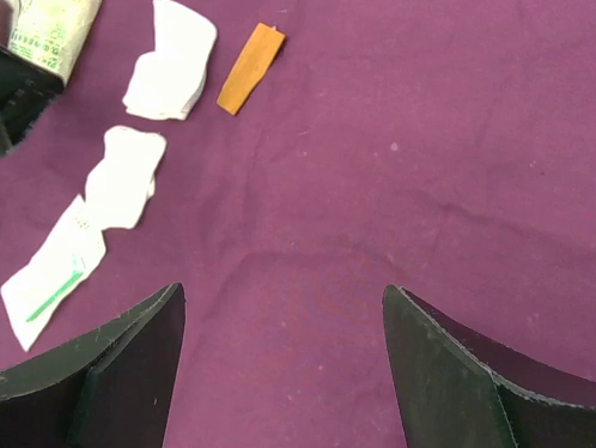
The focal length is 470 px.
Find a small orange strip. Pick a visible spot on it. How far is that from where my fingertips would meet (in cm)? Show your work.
Where the fingertips would meet: pixel (282, 296), depth ~ 14.9 cm
Small orange strip: pixel (257, 55), depth ~ 29.0 cm
Ahead = object depth - fingertip depth = 29.0 - 14.9 = 14.1 cm
Right of the fingertips ~ -1.7 cm
Down from the fingertips ~ -13.1 cm
Total distance = sqrt(ahead**2 + right**2 + down**2) = sqrt(14.1**2 + (-1.7)**2 + (-13.1)**2) = 19.3 cm
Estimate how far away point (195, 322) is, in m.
0.296
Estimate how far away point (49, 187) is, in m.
0.385
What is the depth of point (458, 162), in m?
0.226
